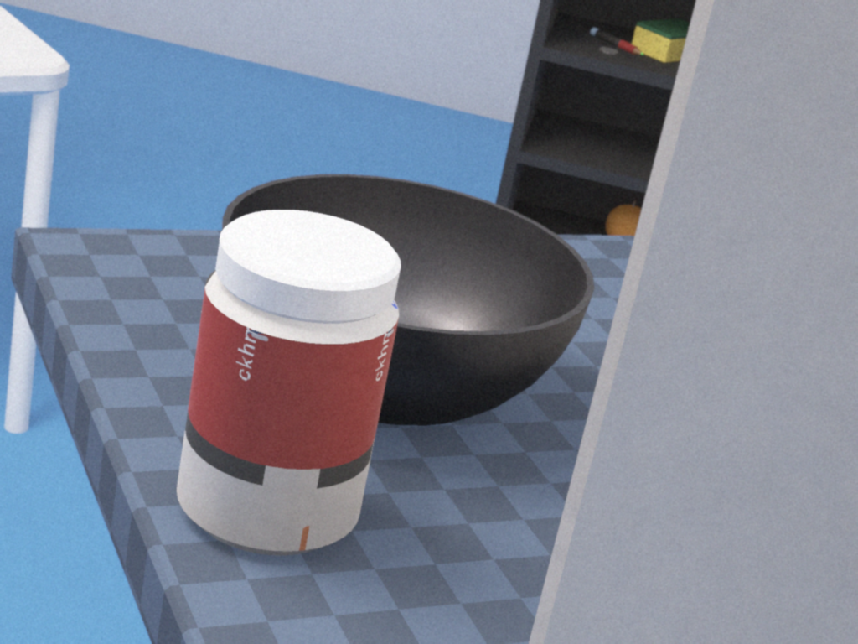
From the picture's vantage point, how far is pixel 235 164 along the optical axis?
9.466ft

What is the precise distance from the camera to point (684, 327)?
0.304m

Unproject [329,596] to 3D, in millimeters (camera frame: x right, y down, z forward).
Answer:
(-34, 93, 552)

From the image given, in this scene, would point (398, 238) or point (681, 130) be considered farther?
point (398, 238)

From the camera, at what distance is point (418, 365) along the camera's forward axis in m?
0.610

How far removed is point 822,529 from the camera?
312mm

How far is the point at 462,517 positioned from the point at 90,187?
2.154m

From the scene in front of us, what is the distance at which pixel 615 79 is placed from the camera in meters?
2.405

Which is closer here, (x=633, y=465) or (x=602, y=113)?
(x=633, y=465)

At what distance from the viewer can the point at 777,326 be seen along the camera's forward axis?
0.980 ft

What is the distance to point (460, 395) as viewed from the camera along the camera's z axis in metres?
0.627

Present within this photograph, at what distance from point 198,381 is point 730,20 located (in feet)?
1.018

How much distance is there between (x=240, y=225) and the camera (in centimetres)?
55.0

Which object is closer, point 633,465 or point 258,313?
point 633,465

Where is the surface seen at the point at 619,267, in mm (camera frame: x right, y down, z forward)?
(102, -29, 869)

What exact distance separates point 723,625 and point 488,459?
0.334m

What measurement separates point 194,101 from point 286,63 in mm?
346
